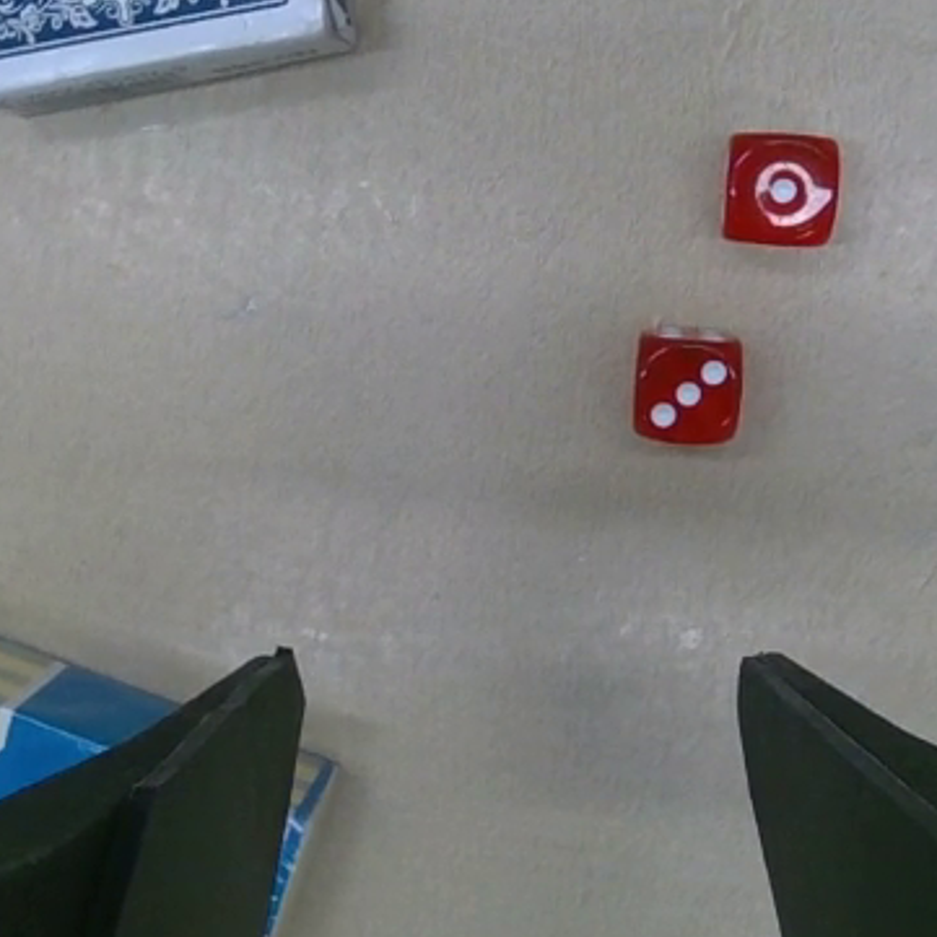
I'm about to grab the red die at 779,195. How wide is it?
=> 0.017 m.
